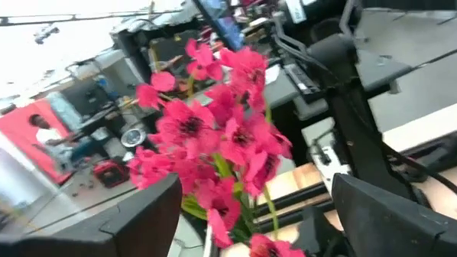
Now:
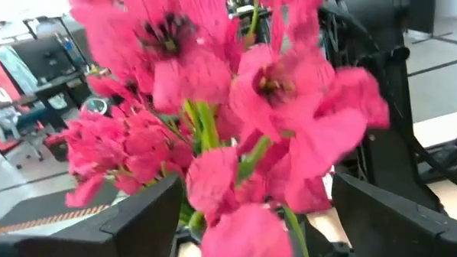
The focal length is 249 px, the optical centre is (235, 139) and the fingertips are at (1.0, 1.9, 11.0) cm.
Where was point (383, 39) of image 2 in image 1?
[341, 73]
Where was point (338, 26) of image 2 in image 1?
[308, 67]
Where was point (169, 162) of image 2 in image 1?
[200, 179]
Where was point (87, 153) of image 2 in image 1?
[151, 180]
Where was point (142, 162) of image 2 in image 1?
[183, 181]
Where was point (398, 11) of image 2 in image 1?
[349, 51]
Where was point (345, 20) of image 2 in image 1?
[311, 63]
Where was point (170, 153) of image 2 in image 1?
[201, 173]
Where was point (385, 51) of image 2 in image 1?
[343, 82]
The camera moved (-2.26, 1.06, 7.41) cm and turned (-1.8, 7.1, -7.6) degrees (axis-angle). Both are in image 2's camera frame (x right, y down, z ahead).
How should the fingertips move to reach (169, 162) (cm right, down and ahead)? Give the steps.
In image 1: (200, 179)
Lens distortion: small
Without the rotation = (200, 179) rotated by (1.8, -7.1, 7.6) degrees = (163, 165)
Disparity in x = 163 - 169 = -6 px, too small to triangulate
Depth ≈ 14.3 cm
Right of the camera = (x - centre x) × depth / focal length = (169 - 235) × 14.3 / 249 = -3.8 cm
Down from the camera = (y - centre y) × depth / focal length = (162 - 139) × 14.3 / 249 = 1.3 cm
Offset = (right, down, depth) - fingertips = (-3.8, 1.3, 14.3) - (1.0, 1.9, 11.0) = (-4.8, -0.6, 3.3) cm
Between the fingers? no
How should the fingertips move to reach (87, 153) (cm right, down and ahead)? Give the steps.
In image 1: (151, 180)
Lens distortion: small
Without the rotation = (151, 180) rotated by (1.8, -7.1, 7.6) degrees = (111, 160)
Disparity in x = 111 - 87 = 24 px
Pixels from centre = 111 - 235 = -124 px
Depth = (focal length × move right - pixels from centre × move ahead) / disparity = (249 × (-2.26) - (-124) × 7.41) / 24 = (-562.74 - (-918.84)) / 24 = 356.1 / 24 = 14.8 cm
Right of the camera = (x - centre x) × depth / focal length = (87 - 235) × 14.8 / 249 = -8.8 cm
Down from the camera = (y - centre y) × depth / focal length = (153 - 139) × 14.8 / 249 = 0.8 cm
Offset = (right, down, depth) - fingertips = (-8.8, 0.8, 14.8) - (1.0, 1.9, 11.0) = (-9.8, -1.1, 3.8) cm
Between the fingers? no
